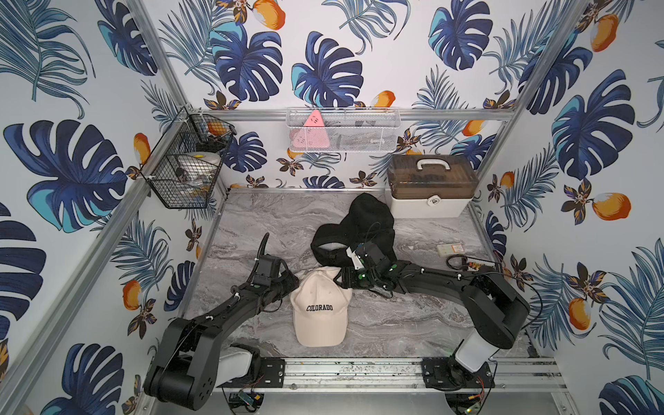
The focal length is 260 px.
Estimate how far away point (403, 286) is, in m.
0.64
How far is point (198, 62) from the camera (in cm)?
82.4
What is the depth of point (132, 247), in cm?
70.4
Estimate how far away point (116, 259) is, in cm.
64.8
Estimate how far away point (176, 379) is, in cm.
41.7
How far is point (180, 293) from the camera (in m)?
0.94
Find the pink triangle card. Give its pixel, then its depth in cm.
(313, 134), 89.1 cm
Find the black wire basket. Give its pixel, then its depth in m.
(183, 173), 0.858 m
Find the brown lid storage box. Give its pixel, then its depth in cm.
(444, 186), 104.5 cm
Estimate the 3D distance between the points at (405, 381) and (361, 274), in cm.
33.3
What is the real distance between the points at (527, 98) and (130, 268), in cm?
134.5
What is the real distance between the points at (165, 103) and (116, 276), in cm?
56.2
